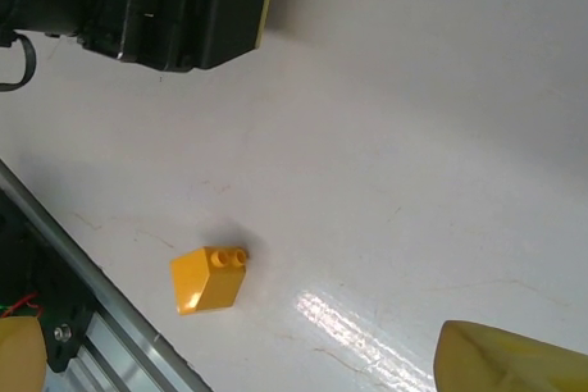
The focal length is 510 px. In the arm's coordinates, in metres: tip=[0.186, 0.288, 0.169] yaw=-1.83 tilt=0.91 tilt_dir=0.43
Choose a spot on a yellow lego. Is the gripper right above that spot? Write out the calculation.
Yellow lego: pixel (208, 277)
Going straight down, the gripper lands at: (471, 298)
Offset right in the picture ≈ -0.124 m
Offset up in the picture ≈ 0.006 m
Picture right, in the arm's axes = (cos(yaw), sin(yaw)) = (cos(-1.83), sin(-1.83)) = (-0.256, -0.967)
Picture up, in the arm's axes = (-sin(yaw), cos(yaw)) = (0.967, -0.256)
Move = offset right × picture right + offset up × picture up = -0.124 × (-0.256, -0.967) + 0.006 × (0.967, -0.256) = (0.038, 0.118) m
Target = tip + move = (0.186, 0.288) + (0.038, 0.118) = (0.224, 0.406) m
Distance to move = √(0.038² + 0.118²) = 0.124 m
Lined up (within 0.02 m)? 0.124 ≥ 0.02, so no
